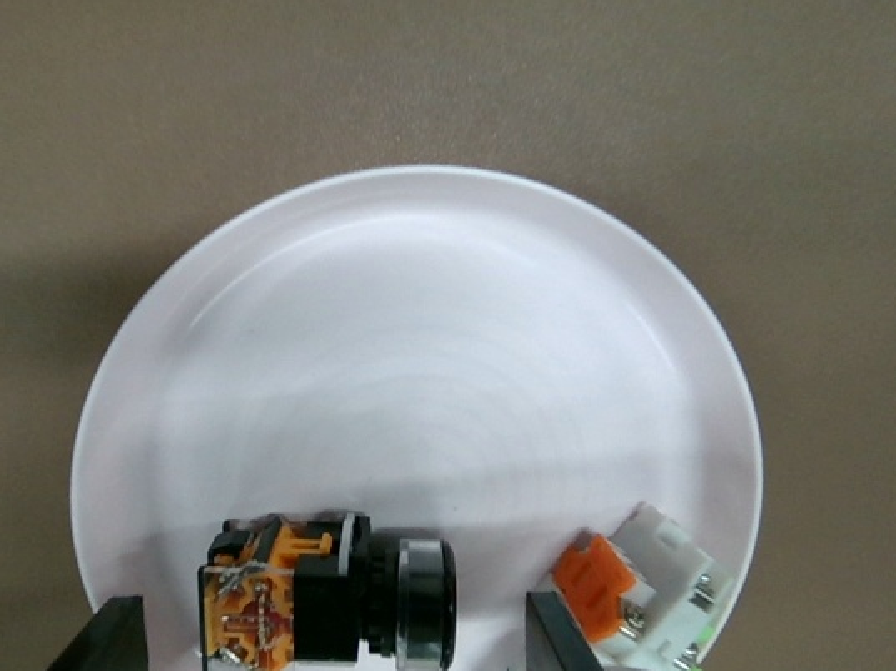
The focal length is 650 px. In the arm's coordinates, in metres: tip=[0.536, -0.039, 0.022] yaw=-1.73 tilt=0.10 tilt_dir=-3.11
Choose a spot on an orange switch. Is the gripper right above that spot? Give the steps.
Orange switch: at (326, 598)
Where the gripper would land: (334, 604)
Offset right in the image ≈ -0.002 m
Offset up in the image ≈ 0.002 m
Image right, in the arm's axes = (cos(yaw), sin(yaw)) = (cos(-1.73), sin(-1.73)) = (-0.159, -0.987)
Image up, in the arm's axes = (-sin(yaw), cos(yaw)) = (0.987, -0.159)
Move = offset right × image right + offset up × image up = -0.002 × (-0.159, -0.987) + 0.002 × (0.987, -0.159) = (0.002, 0.002) m
Target = tip + move = (0.536, -0.039) + (0.002, 0.002) = (0.538, -0.037) m
Length of the move = √(0.002² + 0.002²) = 0.003 m
Lined up (within 0.02 m)? 0.003 < 0.02, so yes
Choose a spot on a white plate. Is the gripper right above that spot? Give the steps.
White plate: at (407, 336)
Where the gripper would land: (334, 604)
Offset right in the image ≈ 0.021 m
Offset up in the image ≈ 0.064 m
Image right, in the arm's axes = (cos(yaw), sin(yaw)) = (cos(-1.73), sin(-1.73)) = (-0.159, -0.987)
Image up, in the arm's axes = (-sin(yaw), cos(yaw)) = (0.987, -0.159)
Move = offset right × image right + offset up × image up = 0.021 × (-0.159, -0.987) + 0.064 × (0.987, -0.159) = (0.060, -0.031) m
Target = tip + move = (0.536, -0.039) + (0.060, -0.031) = (0.596, -0.070) m
Length of the move = √(0.060² + (-0.031)²) = 0.068 m
Lined up (within 0.02 m)? 0.068 ≥ 0.02, so no
